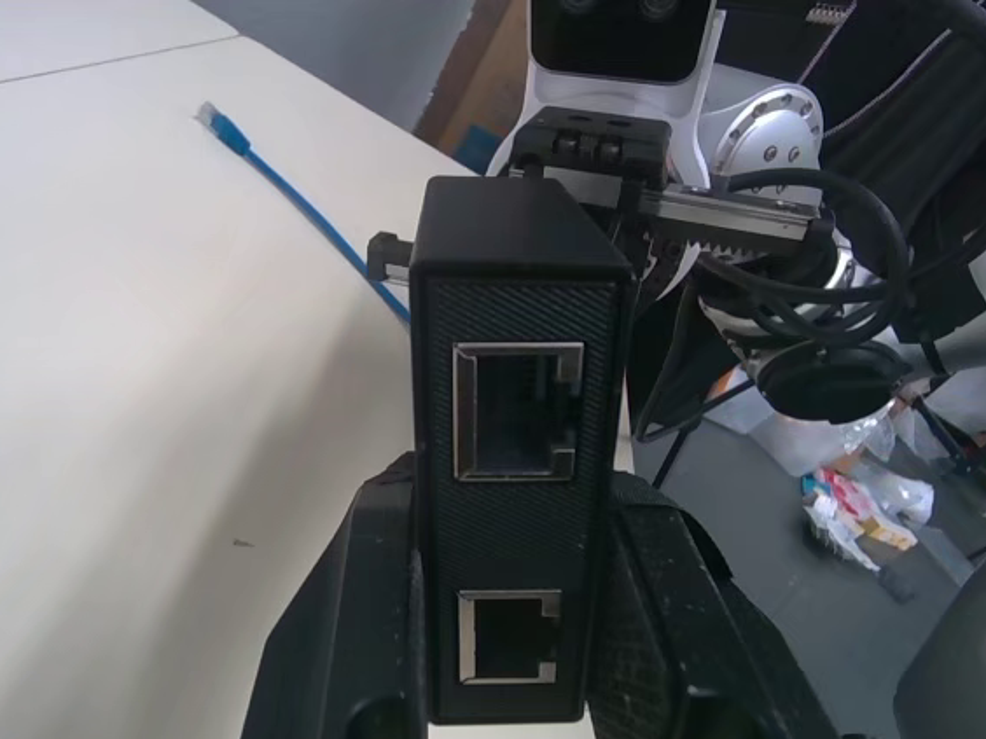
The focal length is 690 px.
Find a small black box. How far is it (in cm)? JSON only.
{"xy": [520, 430], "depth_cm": 7.2}
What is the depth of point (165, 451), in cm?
22.8
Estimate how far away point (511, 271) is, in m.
0.07
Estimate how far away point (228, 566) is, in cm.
20.9
